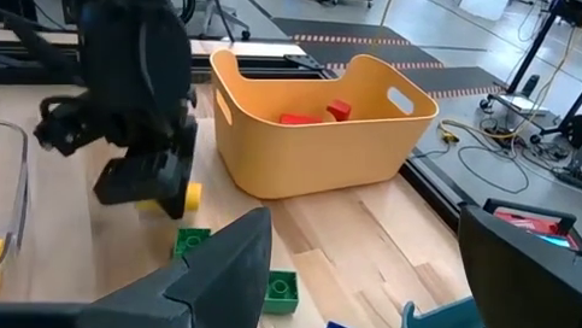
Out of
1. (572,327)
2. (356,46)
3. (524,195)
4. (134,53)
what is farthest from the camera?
(356,46)

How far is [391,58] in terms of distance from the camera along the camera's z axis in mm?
3596

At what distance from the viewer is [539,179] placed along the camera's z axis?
7.727 feet

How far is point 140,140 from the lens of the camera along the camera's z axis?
0.317 m

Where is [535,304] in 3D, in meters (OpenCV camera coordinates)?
(0.046, 0.026, 0.068)

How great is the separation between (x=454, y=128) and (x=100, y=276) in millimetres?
2714

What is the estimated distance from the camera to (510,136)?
2.696 meters

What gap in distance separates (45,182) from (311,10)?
4.279 meters

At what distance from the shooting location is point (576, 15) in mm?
2395

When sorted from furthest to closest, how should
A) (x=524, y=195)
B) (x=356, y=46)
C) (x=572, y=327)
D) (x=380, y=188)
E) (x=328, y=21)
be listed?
(x=328, y=21) > (x=356, y=46) > (x=524, y=195) > (x=380, y=188) > (x=572, y=327)

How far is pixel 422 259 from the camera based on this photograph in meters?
0.435

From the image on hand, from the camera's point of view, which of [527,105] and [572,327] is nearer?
[572,327]

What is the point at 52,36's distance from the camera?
0.655 meters

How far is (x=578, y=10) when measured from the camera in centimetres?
237.9

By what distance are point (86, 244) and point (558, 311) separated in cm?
39.2

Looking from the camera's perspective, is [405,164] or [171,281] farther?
[405,164]

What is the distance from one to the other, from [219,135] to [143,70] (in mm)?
232

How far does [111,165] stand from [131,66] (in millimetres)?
87

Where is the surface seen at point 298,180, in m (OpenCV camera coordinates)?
(0.009, 0.018, 0.443)

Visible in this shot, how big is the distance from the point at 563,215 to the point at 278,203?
126.4 cm

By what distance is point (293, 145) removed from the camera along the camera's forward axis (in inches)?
15.69

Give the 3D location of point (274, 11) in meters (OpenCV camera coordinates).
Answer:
(-0.163, -1.554, 3.969)

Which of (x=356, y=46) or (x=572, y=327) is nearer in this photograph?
(x=572, y=327)
